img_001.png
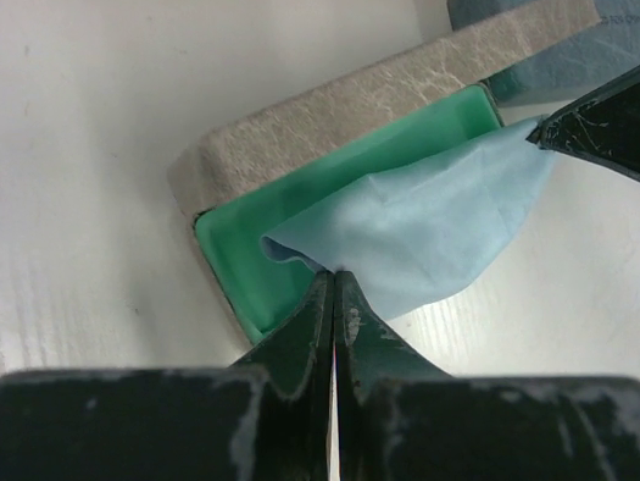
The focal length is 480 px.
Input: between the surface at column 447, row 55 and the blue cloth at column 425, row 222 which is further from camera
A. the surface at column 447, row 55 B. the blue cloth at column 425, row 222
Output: B
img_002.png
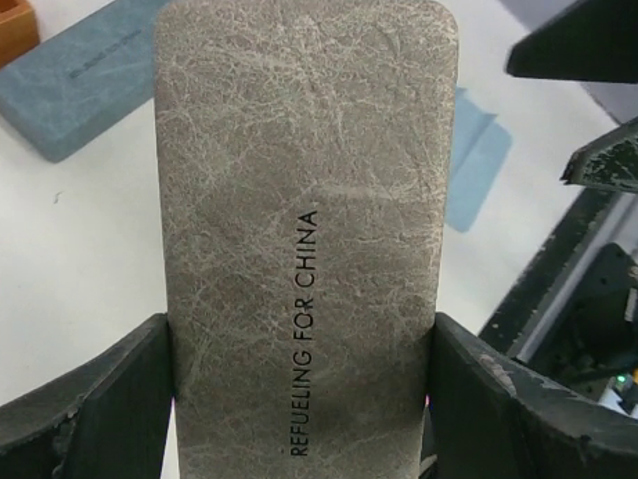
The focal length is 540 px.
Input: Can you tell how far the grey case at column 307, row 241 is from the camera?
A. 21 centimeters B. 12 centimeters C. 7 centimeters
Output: B
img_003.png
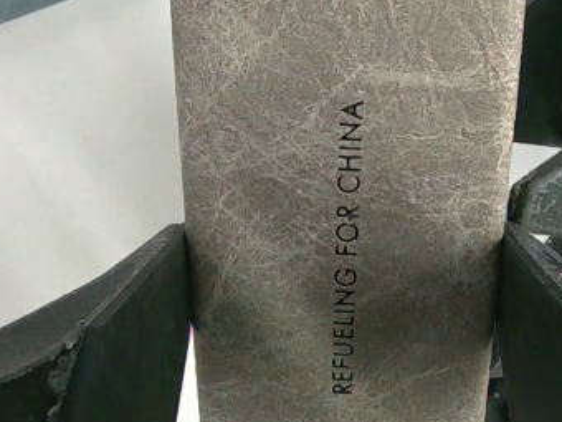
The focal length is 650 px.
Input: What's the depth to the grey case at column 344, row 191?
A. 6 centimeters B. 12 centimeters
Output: B
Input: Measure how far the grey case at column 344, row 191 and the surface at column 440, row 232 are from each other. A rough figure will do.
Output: 2 centimeters
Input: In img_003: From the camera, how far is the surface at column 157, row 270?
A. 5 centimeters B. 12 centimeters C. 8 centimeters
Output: B
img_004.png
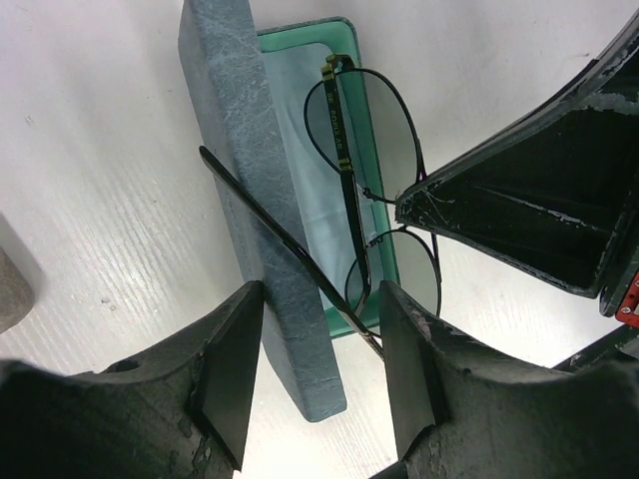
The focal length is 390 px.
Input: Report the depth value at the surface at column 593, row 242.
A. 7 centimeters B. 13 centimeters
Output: B
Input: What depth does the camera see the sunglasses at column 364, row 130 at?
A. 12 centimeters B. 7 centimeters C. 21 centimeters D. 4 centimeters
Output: C
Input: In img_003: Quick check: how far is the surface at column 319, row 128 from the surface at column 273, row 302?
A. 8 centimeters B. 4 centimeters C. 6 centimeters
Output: B
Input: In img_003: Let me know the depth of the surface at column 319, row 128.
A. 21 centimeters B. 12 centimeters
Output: B
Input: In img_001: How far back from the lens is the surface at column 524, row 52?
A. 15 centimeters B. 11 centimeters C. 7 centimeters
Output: A
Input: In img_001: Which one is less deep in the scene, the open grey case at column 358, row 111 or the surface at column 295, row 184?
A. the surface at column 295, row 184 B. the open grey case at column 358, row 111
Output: B
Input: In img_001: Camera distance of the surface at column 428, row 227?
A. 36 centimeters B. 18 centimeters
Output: B
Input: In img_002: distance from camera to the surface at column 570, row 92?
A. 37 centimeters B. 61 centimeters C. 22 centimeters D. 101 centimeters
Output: B
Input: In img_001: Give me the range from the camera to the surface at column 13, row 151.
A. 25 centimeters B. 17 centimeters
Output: B
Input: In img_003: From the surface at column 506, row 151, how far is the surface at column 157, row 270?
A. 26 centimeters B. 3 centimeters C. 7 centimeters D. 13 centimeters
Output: C
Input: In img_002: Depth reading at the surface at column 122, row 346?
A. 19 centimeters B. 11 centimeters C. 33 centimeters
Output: B
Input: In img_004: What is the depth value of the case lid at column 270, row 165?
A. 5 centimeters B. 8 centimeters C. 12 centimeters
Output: C
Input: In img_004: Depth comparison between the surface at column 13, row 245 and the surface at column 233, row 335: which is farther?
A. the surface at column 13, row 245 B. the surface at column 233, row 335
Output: A
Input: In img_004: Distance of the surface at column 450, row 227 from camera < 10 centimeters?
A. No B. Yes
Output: A
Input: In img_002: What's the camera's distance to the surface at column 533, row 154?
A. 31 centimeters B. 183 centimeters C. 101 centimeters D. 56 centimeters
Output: D
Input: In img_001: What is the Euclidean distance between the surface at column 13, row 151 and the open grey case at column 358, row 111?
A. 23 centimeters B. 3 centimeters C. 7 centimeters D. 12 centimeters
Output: D
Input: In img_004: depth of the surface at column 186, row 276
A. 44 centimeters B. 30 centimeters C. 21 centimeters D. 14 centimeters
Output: C
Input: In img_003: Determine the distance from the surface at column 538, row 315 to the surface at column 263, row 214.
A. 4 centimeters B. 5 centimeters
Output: B
